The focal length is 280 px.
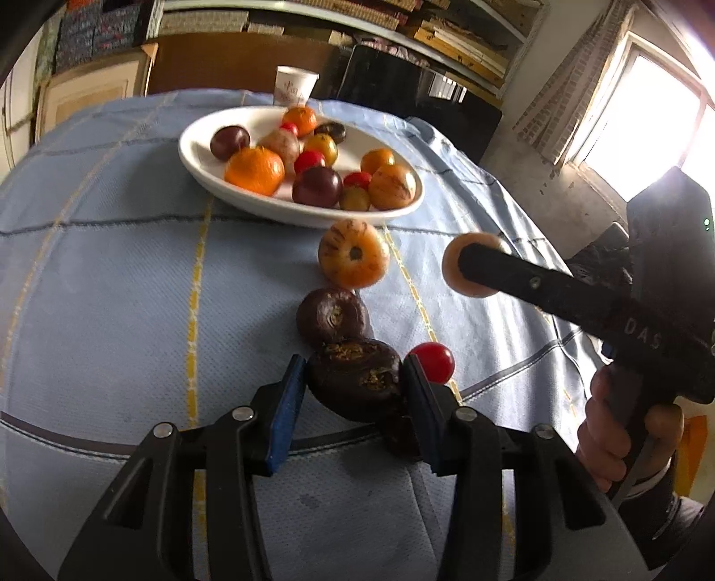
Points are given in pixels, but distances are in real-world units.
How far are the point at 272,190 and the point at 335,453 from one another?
18.0 centimetres

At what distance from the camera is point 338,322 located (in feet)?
0.48

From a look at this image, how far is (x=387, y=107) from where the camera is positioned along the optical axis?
1.09 meters

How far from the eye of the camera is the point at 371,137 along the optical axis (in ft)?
1.09

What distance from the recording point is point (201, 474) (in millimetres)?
90

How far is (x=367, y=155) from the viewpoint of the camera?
0.894 feet

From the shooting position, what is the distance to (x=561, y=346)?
24.7 cm

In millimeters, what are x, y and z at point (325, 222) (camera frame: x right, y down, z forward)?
(-20, -50, 186)

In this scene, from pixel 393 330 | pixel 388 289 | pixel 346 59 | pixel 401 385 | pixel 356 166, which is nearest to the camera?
pixel 401 385

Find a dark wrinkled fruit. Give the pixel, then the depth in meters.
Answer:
(355, 380), 0.107 meters

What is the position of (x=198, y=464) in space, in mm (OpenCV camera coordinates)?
(-47, 51, 61)

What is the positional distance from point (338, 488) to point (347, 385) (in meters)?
0.06

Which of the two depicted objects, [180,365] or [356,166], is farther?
[356,166]

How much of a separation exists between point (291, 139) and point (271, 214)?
90 millimetres

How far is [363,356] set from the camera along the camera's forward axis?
4.53 inches

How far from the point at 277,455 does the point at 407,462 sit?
9.0 centimetres

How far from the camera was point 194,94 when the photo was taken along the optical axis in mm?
356

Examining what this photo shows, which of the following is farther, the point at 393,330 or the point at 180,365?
the point at 393,330
